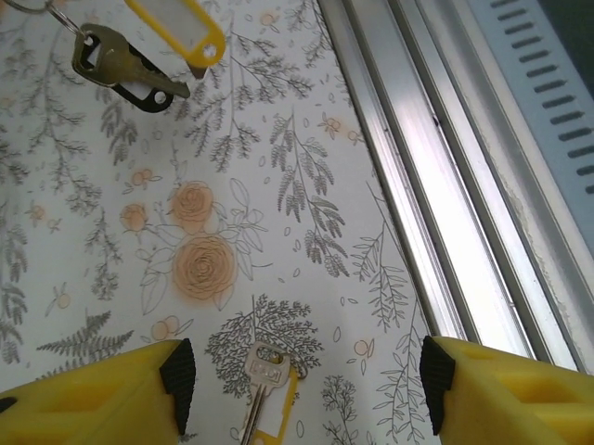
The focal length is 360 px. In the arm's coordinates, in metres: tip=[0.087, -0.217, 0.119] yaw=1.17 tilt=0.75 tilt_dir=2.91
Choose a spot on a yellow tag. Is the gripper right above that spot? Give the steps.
Yellow tag: at (273, 416)
Spot straight below the gripper: (337, 341)
Gap right in the picture ≈ -0.035 m
Gap up in the picture ≈ -0.038 m
Picture right, in the arm's axes = (cos(yaw), sin(yaw)) = (cos(1.17), sin(1.17)) = (0.390, 0.921)
Picture up, in the arm's axes = (-sin(yaw), cos(yaw)) = (-0.921, 0.390)
Move = gap right * picture right + gap up * picture up = -0.035 * (0.390, 0.921) + (-0.038) * (-0.921, 0.390) = (0.021, -0.047) m
Target = tip + move = (0.087, -0.217) + (0.021, -0.047) = (0.108, -0.264) m
Distance to move = sqrt(0.021^2 + (-0.047)^2) = 0.051 m
Lined up (within 0.02 m)? 0.051 >= 0.02, so no
